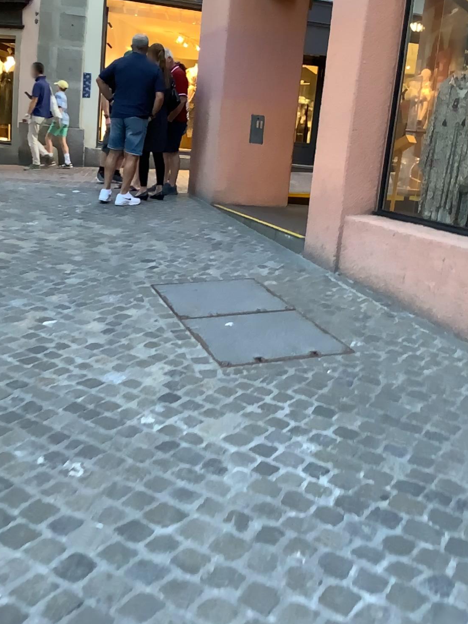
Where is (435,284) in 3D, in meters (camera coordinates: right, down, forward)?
(1.15, -0.16, 3.81)

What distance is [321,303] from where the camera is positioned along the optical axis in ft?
13.4

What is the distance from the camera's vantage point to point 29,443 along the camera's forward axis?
2376 mm

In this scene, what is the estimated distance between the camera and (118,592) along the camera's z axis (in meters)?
1.69

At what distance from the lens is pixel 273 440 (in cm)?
248

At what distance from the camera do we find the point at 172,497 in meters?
2.09

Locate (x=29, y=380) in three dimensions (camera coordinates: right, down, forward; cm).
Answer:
(-86, 28, 289)

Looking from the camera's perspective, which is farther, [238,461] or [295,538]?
[238,461]

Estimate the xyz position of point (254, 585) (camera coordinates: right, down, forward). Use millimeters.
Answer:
(52, 686, 1736)

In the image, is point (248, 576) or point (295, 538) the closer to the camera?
point (248, 576)

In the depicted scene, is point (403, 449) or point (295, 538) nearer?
point (295, 538)

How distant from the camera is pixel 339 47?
14.8 ft

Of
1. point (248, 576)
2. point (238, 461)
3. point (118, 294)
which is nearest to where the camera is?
point (248, 576)

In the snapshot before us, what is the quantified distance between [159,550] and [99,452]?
57 cm

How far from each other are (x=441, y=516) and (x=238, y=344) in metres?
1.52

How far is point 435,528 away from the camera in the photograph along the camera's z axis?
6.56 feet

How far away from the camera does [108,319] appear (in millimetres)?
3667

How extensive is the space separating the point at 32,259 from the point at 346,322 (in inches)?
92.8

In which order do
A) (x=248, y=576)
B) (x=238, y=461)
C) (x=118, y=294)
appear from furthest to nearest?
(x=118, y=294), (x=238, y=461), (x=248, y=576)

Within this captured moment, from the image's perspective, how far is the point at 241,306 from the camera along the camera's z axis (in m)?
3.97

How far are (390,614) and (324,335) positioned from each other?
2.03 meters

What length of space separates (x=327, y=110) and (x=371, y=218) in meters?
0.89

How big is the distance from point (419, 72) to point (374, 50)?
39cm
